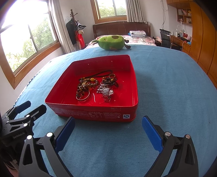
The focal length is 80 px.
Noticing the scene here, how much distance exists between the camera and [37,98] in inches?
12.15

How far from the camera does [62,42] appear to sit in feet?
4.866

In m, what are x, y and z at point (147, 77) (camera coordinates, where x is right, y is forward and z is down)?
(0.146, 0.283, -0.056)

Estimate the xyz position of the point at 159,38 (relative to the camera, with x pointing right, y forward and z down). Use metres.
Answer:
(1.553, 1.765, -1.658)

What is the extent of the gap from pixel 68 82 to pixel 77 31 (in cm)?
228.4

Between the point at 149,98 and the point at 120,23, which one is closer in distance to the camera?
the point at 149,98

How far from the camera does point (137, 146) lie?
0.146 meters

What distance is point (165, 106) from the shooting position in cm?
19.4

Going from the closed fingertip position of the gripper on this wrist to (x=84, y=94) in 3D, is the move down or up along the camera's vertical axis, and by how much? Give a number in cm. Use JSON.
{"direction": "up", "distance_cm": 3.0}

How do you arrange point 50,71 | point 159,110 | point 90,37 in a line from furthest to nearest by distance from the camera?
1. point 90,37
2. point 50,71
3. point 159,110

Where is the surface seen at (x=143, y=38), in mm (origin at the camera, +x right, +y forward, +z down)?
(910, 1698, -1399)

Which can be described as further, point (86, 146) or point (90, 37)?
point (90, 37)

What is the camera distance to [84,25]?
1710mm

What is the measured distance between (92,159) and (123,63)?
32.9 centimetres

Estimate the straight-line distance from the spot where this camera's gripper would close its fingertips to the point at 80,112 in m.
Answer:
0.082

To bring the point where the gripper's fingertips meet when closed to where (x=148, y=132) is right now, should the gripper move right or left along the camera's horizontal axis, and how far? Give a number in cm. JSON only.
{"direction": "right", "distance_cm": 4.7}

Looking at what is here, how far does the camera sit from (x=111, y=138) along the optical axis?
0.171 metres

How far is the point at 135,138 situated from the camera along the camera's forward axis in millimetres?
160

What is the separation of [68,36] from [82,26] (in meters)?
0.556

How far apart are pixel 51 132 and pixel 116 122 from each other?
7.89 inches

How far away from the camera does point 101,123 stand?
199 millimetres

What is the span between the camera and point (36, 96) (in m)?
0.324

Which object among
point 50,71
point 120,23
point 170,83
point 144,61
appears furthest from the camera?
point 120,23

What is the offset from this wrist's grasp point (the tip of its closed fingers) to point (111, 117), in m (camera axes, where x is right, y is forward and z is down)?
(0.006, 0.047, 0.017)

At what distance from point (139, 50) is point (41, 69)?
0.882 meters

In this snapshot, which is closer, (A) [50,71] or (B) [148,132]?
(B) [148,132]

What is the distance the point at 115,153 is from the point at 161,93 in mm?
219
